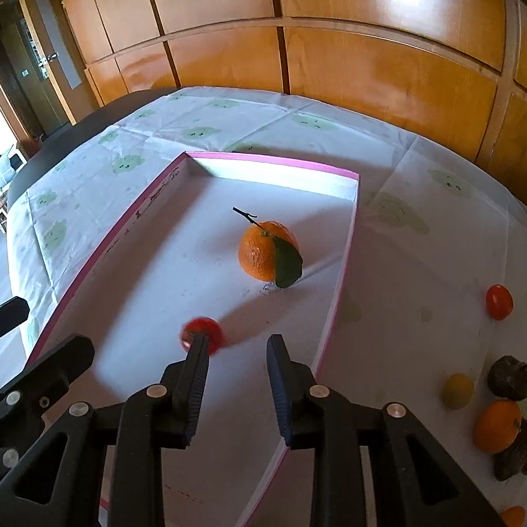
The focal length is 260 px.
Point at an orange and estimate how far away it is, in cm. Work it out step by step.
Pixel: (255, 249)
Edges: (246, 273), (283, 225)
Size in the image = √((283 − 246)² + (273 − 225)²) = 61 px
Physical size ≈ 4.0 cm
Distance = focal length × physical size ÷ size in the image = 260 × 4.0 ÷ 61 = 17.0 cm
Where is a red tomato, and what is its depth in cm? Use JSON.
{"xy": [201, 325], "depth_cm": 15.8}
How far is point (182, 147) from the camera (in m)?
0.324
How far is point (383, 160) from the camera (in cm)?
25.0
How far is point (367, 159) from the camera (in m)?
0.254
